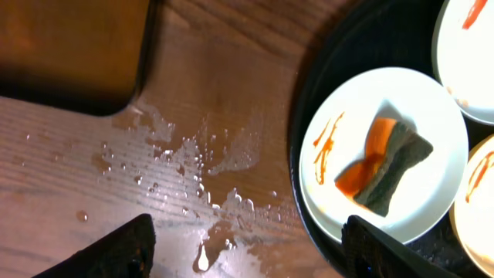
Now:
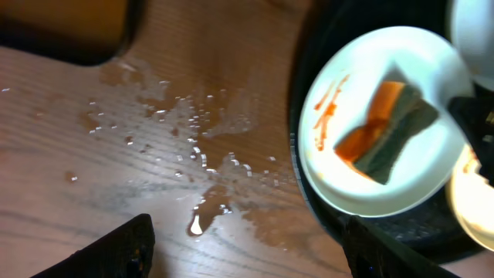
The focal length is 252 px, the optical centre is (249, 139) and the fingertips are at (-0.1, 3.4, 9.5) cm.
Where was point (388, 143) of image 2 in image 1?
[385, 176]
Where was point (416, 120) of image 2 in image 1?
[410, 153]
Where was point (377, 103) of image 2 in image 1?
[374, 139]
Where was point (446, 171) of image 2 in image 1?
[448, 201]
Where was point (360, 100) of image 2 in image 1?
[356, 136]
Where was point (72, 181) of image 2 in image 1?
[84, 220]
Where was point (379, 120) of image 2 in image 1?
[376, 155]
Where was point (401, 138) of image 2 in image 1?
[397, 170]
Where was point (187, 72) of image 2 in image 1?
[192, 115]
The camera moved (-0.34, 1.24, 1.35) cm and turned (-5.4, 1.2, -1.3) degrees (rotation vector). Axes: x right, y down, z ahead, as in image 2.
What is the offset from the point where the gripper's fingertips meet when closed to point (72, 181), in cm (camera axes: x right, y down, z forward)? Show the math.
Match in image 1: (84, 220)
Lens distortion: small
Corrected for the turn = (84, 220) rotated by (5.4, -1.2, 1.3) degrees = (79, 192)
Parallax in y = 192 − 181 = 11 px
Pixels from centre = 192 − 139 = 53 px
Depth = (focal length × move down − pixels from centre × move ahead) ÷ parallax = (252 × 1.24 − 53 × 1.35) ÷ 11 = (312.48 − 71.55) ÷ 11 = 240.93 ÷ 11 = 21.9 cm
Right of the camera ≈ -15.6 cm
Down from the camera ≈ 3.7 cm
From the fingertips = (right, down, depth) − fingertips = (-15.6, 3.7, 21.9) − (-0.1, 3.4, 9.5) = (-15.5, 0.3, 12.4) cm
If I closed now, would that point be between the fingertips? no
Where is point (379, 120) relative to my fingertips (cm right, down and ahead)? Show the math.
Match in image 1: (376, 155)
Lens distortion: small
Corrected for the turn = (376, 155) rotated by (5.4, -1.2, 1.3) degrees = (369, 134)
Parallax in y = 134 − 120 = 14 px
Pixels from centre = 134 − 139 = -5 px
Depth = (focal length × move down − pixels from centre × move ahead) ÷ parallax = (252 × 1.24 − (-5) × 1.35) ÷ 14 = (312.48 − (-6.75)) ÷ 14 = 319.23 ÷ 14 = 22.8 cm
Right of the camera = (x − centre x) × depth ÷ focal length = (379 − 249) × 22.8 ÷ 252 = 11.8 cm
Down from the camera = (y − centre y) × depth ÷ focal length = (120 − 139) × 22.8 ÷ 252 = -1.7 cm
From the fingertips = (right, down, depth) − fingertips = (11.8, -1.7, 22.8) − (-0.1, 3.4, 9.5) = (11.9, -5.1, 13.3) cm
If I closed now, would that point be between the fingertips? no
